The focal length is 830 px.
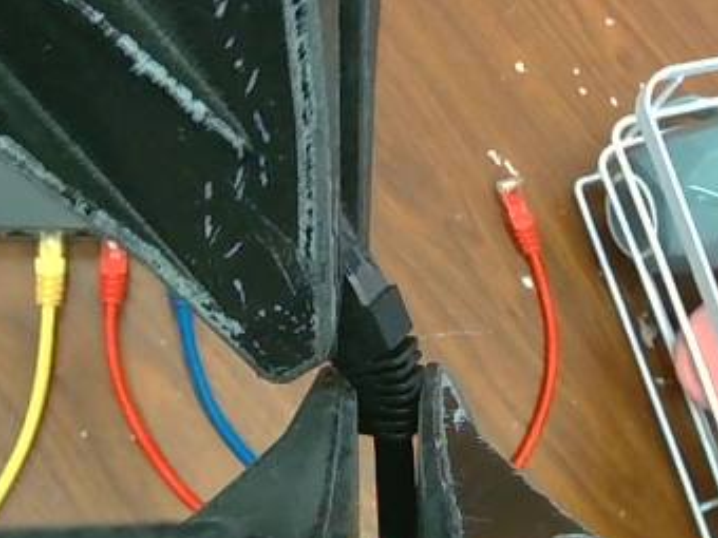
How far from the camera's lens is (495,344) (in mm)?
454

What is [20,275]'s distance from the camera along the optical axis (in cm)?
40.9

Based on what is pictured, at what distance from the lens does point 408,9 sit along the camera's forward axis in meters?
0.49

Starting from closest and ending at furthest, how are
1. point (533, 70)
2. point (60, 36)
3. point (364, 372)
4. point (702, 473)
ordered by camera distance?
point (60, 36) < point (364, 372) < point (702, 473) < point (533, 70)

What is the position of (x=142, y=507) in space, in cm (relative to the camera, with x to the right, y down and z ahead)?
(-10.2, 11.3, 39.5)

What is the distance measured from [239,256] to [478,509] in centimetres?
5.3

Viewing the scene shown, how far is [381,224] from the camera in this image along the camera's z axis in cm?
45.6

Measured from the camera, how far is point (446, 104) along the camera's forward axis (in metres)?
0.48

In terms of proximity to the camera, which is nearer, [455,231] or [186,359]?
[186,359]

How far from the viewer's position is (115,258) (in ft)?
1.33

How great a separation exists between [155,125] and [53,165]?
0.048ft

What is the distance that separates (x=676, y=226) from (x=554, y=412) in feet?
0.40

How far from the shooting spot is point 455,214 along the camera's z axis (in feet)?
1.53

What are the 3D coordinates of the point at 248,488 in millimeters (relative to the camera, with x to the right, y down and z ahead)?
(-12, 24, 90)

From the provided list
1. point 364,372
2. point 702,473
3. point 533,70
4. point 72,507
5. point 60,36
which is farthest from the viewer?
point 533,70

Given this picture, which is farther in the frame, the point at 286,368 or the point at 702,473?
the point at 702,473

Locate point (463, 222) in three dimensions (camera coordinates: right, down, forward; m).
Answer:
(0.059, -0.026, 0.467)

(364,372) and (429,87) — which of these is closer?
(364,372)

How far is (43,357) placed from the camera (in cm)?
39.5

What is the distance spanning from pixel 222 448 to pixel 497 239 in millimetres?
189

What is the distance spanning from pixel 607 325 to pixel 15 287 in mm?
315

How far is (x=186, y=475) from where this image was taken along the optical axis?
1.320ft
